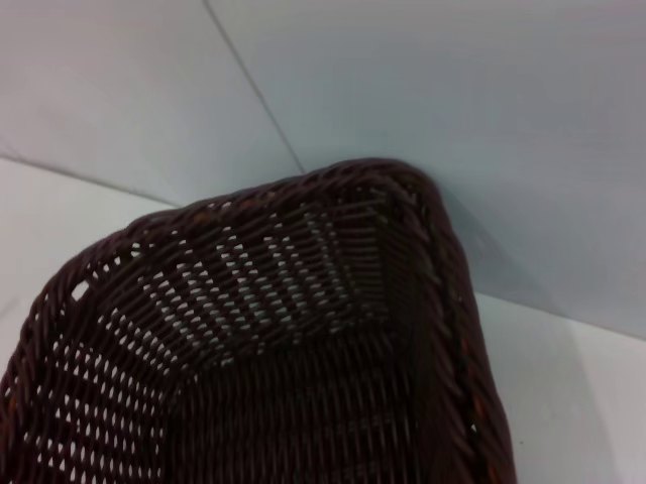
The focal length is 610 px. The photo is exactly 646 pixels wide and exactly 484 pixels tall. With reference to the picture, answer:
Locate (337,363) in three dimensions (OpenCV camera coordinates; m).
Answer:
(0.005, 0.073, 0.370)

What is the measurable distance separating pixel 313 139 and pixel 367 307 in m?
0.112

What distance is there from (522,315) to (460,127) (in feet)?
0.500

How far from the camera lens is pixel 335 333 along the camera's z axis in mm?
382

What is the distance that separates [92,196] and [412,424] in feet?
1.195

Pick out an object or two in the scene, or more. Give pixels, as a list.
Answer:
- basket (303, 383)

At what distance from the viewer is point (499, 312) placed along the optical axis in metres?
0.367

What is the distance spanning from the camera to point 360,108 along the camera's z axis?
0.273 meters

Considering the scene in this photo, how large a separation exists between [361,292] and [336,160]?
0.085 meters

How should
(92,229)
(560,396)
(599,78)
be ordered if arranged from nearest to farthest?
1. (599,78)
2. (560,396)
3. (92,229)

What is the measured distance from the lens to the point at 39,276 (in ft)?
1.676

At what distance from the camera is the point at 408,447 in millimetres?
323

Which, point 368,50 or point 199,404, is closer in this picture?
point 368,50

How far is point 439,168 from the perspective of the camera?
28.1cm

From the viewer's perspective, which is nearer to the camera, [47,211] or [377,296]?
[377,296]

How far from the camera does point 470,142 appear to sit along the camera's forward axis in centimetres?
25.6

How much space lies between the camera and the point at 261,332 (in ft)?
1.281

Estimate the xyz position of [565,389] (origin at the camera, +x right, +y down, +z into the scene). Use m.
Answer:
(0.126, 0.078, 0.329)
